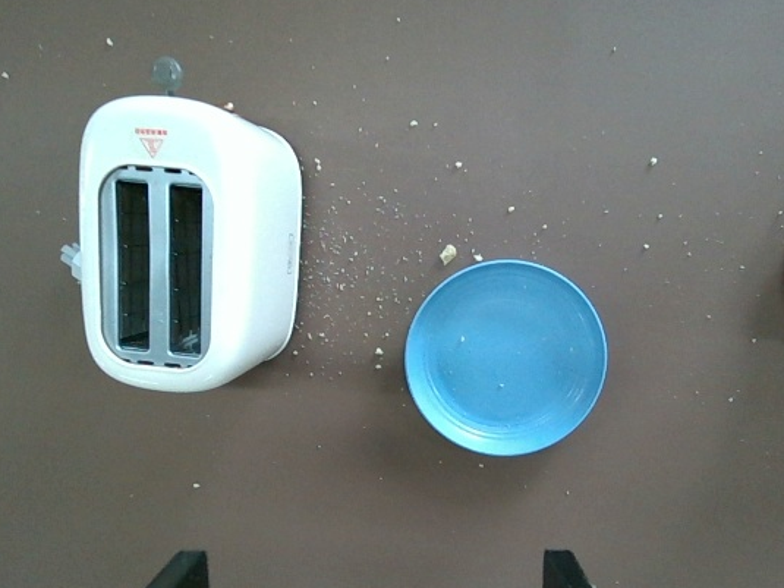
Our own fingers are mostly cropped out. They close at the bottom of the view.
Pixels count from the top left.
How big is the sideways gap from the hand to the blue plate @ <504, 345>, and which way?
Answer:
right 10.2 cm
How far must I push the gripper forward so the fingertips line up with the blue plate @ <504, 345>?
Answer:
41.4 cm
